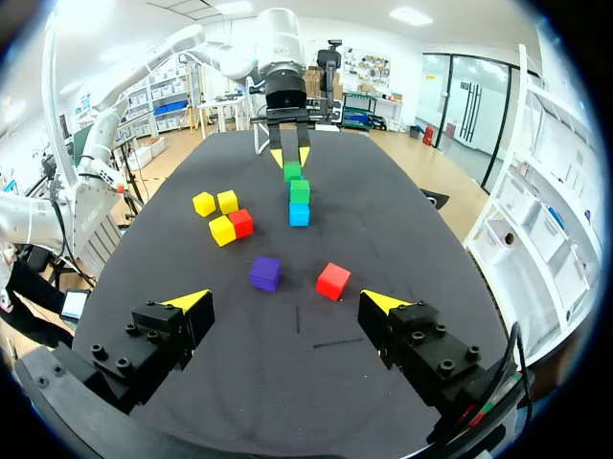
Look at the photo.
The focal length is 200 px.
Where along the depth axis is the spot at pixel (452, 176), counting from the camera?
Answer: Roughly 2388 mm
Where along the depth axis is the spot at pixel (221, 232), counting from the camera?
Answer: Roughly 284 mm
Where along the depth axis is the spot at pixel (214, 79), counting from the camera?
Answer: Roughly 3326 mm
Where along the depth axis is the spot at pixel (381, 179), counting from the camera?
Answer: Roughly 468 mm
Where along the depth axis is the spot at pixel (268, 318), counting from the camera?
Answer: Roughly 211 mm
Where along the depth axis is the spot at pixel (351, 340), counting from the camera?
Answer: Roughly 189 mm
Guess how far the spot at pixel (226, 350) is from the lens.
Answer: Roughly 178 mm
